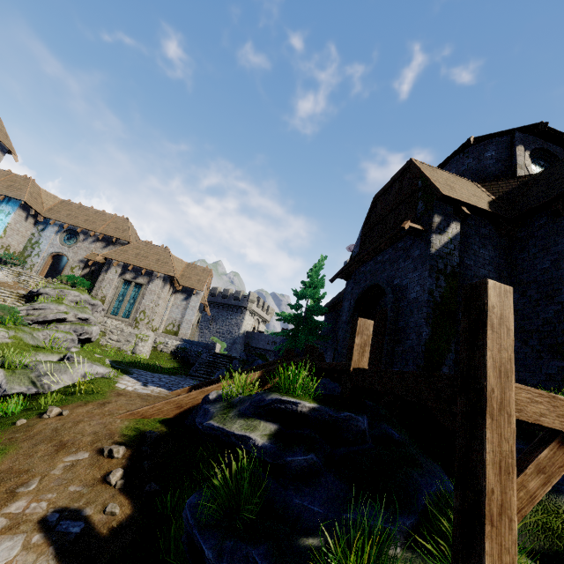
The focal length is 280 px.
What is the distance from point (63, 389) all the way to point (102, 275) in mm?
20308

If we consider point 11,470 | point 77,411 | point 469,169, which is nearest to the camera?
point 11,470

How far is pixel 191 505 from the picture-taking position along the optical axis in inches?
161

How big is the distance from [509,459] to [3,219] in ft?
120

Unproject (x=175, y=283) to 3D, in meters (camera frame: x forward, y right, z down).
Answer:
(28.52, -10.74, 0.13)

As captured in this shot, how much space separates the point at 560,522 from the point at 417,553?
2.51m

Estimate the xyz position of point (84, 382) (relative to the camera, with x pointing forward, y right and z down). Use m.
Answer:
(8.64, -6.06, 3.09)

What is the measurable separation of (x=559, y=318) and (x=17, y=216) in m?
38.1

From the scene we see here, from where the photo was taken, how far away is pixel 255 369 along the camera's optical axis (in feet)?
35.9

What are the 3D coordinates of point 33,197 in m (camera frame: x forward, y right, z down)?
(28.09, -24.71, -8.38)

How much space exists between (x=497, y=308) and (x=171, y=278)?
92.7 feet

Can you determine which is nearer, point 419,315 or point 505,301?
point 505,301

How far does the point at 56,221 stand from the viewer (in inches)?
1154

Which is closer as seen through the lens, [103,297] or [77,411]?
[77,411]

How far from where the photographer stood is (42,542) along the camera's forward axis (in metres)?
4.13

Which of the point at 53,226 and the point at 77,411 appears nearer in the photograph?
the point at 77,411

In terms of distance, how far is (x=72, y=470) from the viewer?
5375 millimetres

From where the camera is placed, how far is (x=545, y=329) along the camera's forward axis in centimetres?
768

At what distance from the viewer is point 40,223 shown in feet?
95.5

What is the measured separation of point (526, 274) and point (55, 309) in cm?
2460

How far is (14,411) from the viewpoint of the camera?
727 centimetres

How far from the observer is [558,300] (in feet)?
24.9

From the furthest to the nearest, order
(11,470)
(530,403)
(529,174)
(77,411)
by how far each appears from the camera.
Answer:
(529,174) > (77,411) > (11,470) > (530,403)
